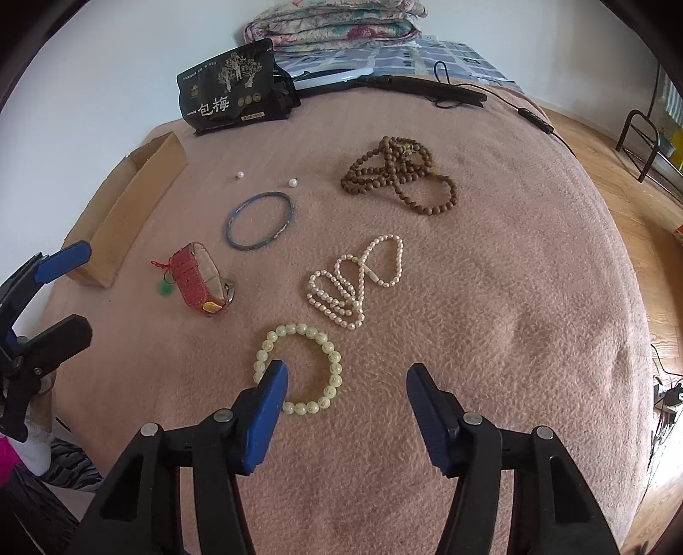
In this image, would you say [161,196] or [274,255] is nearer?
[274,255]

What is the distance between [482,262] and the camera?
17.5 cm

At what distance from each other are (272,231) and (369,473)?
201 millimetres

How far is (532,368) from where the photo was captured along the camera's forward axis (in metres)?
0.135

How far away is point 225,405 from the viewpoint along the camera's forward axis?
158mm

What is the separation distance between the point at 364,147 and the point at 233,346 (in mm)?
247

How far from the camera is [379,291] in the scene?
179 mm

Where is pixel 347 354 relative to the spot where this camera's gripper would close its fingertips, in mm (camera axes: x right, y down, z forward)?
(2, 0, 34)

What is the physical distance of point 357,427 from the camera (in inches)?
5.56

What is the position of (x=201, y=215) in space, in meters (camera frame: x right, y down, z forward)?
(-0.161, -0.092, 0.257)

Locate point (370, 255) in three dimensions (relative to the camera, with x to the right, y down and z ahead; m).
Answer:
(0.020, -0.031, 0.193)

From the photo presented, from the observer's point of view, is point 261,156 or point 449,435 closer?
point 449,435

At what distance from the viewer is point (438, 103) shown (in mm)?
314

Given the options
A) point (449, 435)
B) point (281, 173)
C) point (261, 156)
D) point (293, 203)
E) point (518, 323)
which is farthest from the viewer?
point (261, 156)

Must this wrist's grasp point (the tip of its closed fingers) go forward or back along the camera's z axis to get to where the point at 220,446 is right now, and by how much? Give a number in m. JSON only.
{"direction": "back", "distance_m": 0.068}

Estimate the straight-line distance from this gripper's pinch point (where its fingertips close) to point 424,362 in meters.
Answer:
0.054

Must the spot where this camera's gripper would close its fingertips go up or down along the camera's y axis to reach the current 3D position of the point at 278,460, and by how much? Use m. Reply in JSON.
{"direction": "down", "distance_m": 0.065}

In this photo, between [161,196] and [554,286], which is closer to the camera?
[554,286]

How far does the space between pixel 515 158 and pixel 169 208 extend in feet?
1.450

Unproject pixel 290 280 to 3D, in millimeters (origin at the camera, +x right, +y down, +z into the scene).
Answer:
(-40, -12, 195)

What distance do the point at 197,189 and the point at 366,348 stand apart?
0.300 metres

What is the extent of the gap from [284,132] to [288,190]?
0.154 meters

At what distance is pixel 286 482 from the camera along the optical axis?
0.131 metres

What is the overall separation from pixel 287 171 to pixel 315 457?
27.0 cm

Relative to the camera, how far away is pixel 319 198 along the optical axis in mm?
231

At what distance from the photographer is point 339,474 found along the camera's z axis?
0.423 feet

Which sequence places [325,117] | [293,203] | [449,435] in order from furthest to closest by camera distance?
[325,117]
[293,203]
[449,435]
